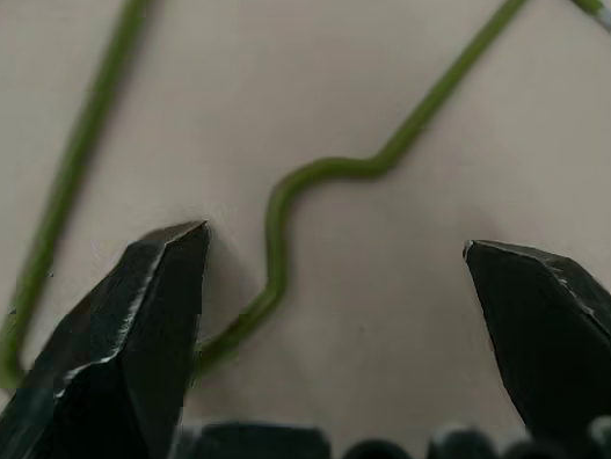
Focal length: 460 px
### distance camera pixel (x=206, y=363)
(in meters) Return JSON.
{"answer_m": 0.099}

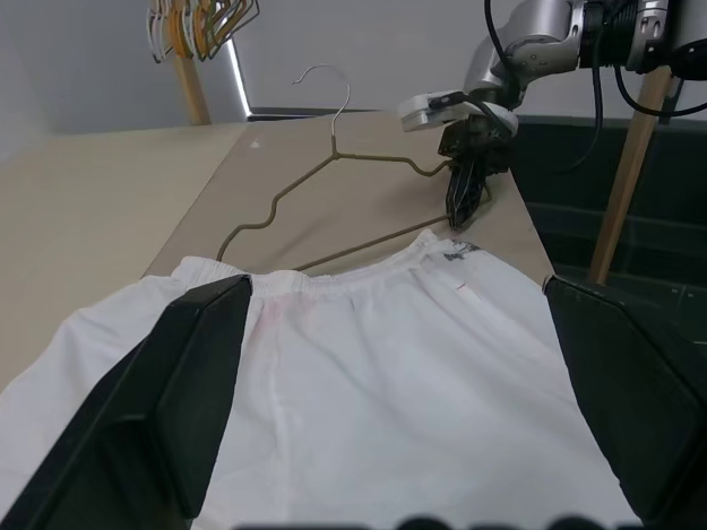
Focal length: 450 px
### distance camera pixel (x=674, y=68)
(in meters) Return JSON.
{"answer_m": 0.348}

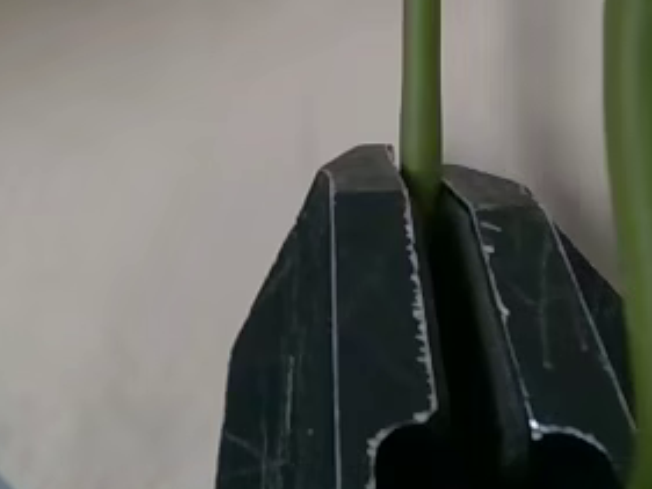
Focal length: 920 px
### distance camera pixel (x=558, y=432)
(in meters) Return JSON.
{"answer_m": 0.061}

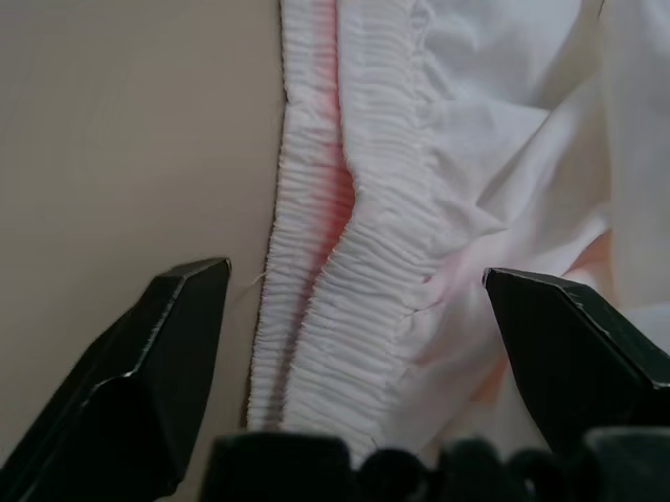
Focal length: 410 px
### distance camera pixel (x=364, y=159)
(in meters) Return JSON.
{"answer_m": 0.103}

